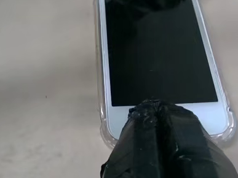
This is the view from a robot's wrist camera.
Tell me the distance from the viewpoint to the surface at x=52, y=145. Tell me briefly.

It's roughly 110 millimetres from the lens.

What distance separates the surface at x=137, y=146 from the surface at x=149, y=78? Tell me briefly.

Just about 58 millimetres.

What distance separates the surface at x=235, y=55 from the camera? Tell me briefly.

Roughly 124 millimetres from the viewpoint.

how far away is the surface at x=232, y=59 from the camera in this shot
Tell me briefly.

Estimated at 124 millimetres.

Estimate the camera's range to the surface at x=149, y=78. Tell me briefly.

Close to 118 millimetres.

